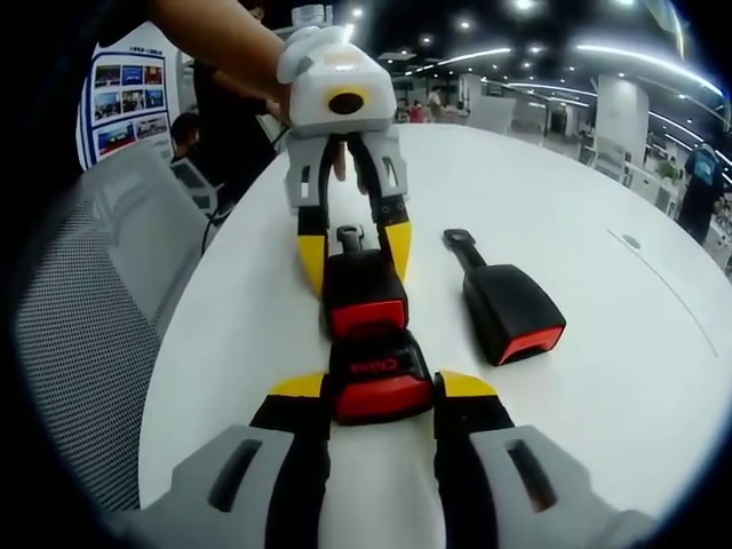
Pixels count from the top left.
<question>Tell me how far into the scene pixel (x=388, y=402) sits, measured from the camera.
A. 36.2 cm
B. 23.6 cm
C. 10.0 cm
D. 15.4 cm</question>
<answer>C</answer>
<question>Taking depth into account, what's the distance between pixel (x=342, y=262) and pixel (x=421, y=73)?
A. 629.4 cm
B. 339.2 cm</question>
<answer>A</answer>
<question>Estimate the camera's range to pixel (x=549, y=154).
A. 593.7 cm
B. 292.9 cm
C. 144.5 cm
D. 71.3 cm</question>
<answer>D</answer>
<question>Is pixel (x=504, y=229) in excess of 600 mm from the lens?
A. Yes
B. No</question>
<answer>B</answer>
